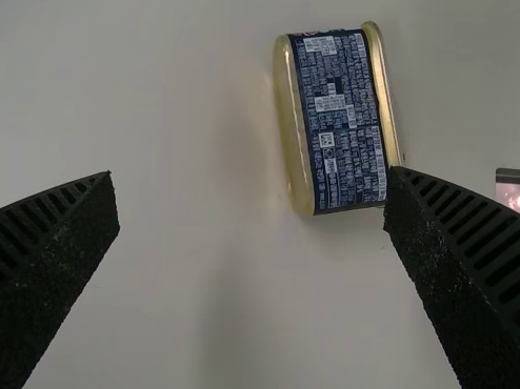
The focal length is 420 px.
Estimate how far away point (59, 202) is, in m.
0.103
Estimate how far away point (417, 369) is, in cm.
26.3
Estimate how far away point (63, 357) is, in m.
0.229
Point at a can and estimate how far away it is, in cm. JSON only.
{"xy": [339, 122], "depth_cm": 20.6}
